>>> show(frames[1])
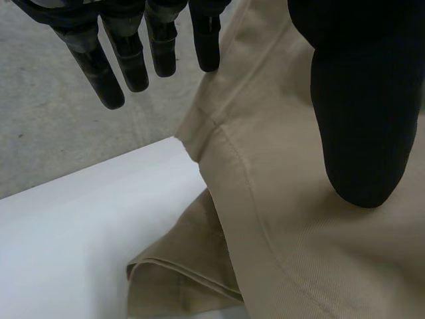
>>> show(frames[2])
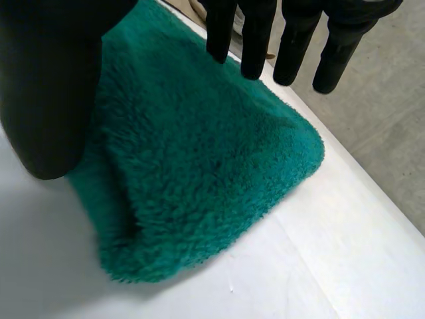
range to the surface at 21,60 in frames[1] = 46.2 centimetres
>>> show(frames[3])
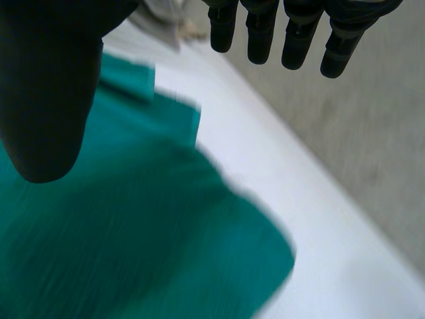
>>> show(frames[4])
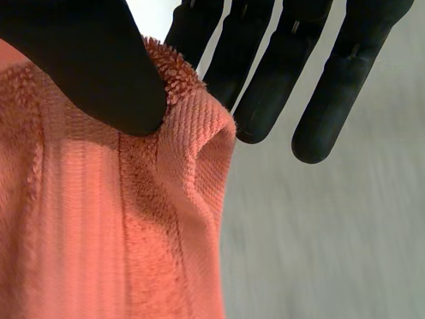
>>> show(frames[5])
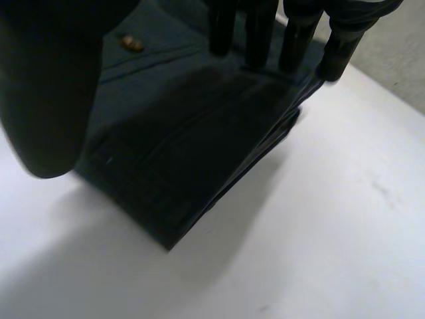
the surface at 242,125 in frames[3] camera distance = 45.7 centimetres
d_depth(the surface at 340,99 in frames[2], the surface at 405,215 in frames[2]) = 10.8 centimetres
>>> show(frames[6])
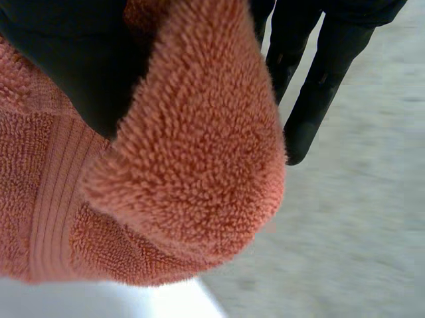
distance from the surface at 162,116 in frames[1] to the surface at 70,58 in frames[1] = 21.5 centimetres
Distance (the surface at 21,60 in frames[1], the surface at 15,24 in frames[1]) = 5.7 centimetres
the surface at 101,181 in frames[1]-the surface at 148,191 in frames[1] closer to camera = the surface at 148,191 in frames[1]
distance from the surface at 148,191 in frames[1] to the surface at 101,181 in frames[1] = 13.7 centimetres
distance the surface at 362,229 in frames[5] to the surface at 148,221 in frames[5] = 17.4 centimetres
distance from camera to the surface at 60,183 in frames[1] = 48.4 centimetres
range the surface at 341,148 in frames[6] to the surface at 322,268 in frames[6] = 23.8 centimetres
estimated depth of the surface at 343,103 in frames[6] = 56.0 centimetres
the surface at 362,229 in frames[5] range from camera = 21.2 centimetres
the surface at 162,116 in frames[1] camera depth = 61.5 centimetres
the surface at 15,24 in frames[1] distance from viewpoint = 44.9 centimetres
